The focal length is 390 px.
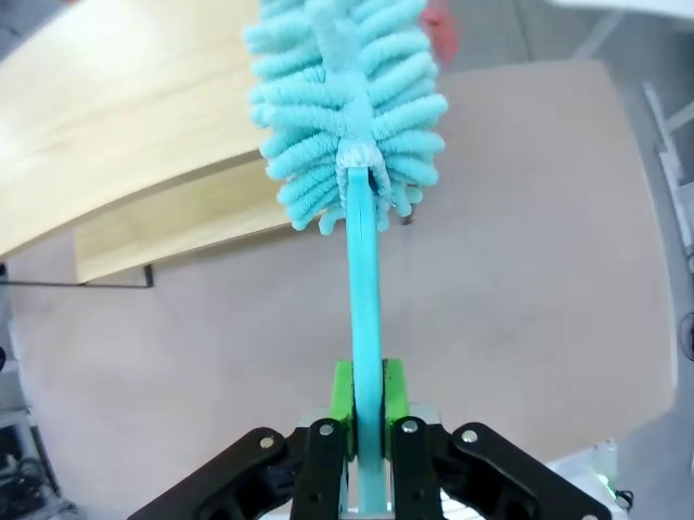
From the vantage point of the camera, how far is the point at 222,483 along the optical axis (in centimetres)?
8.5

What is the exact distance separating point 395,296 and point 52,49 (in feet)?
1.583

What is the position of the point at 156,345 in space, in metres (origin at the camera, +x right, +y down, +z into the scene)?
(-0.295, 0.121, 0.559)

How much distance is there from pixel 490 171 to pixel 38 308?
2.729 ft

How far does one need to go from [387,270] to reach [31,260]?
26.94 inches

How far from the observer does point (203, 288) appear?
55.3cm

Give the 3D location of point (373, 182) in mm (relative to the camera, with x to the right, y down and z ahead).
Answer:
(10, -29, 133)

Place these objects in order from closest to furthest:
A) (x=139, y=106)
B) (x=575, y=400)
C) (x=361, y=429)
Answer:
(x=361, y=429) < (x=139, y=106) < (x=575, y=400)

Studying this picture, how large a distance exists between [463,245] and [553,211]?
14.4 cm

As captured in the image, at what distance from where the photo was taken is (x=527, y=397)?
0.492 metres

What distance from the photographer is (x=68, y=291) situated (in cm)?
58.6

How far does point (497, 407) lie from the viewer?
497 mm

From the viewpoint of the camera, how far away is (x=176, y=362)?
1.819 feet

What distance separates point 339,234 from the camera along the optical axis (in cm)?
53.0

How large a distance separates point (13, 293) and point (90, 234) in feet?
1.471

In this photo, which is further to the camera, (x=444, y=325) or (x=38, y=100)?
(x=444, y=325)

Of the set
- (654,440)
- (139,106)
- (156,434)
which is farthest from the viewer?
(654,440)

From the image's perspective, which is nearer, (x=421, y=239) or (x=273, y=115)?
(x=273, y=115)

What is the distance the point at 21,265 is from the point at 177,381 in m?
0.446

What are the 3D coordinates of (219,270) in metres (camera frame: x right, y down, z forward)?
(-0.182, 0.004, 0.551)

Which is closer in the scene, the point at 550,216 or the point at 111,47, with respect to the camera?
the point at 111,47

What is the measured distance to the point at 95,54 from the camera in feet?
0.698

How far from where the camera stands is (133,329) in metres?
0.566
